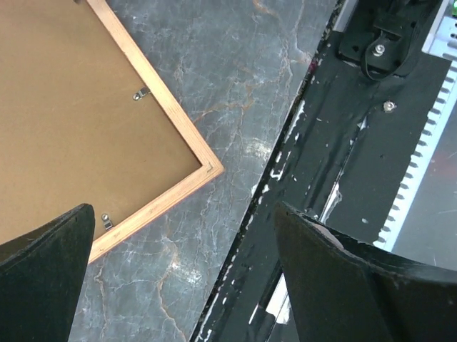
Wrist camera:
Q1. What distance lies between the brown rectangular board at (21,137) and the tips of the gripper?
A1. 27.0 cm

